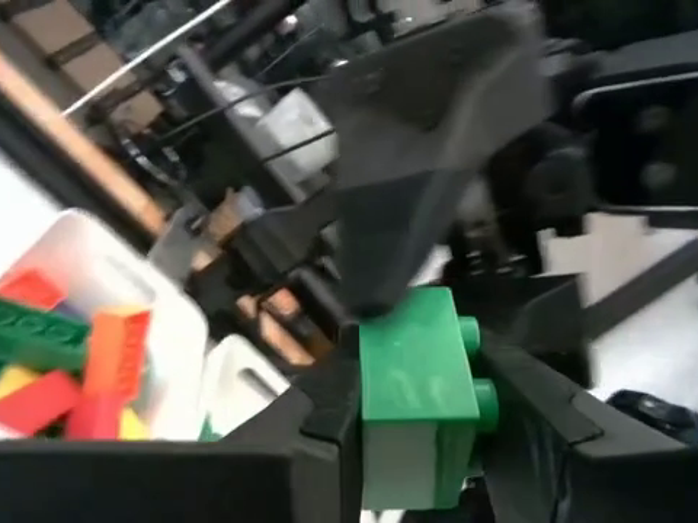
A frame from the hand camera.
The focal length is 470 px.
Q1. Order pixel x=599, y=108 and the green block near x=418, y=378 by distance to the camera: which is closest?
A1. The green block near x=418, y=378 is closer to the camera.

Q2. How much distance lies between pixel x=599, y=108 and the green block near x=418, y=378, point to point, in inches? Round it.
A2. roughly 4 inches

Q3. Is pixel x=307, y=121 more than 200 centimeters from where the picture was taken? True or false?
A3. false

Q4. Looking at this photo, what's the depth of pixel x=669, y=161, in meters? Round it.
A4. Looks like 0.14 meters.

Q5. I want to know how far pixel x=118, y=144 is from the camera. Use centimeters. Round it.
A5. 238 centimeters or so.

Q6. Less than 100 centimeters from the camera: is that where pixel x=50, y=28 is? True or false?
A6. false

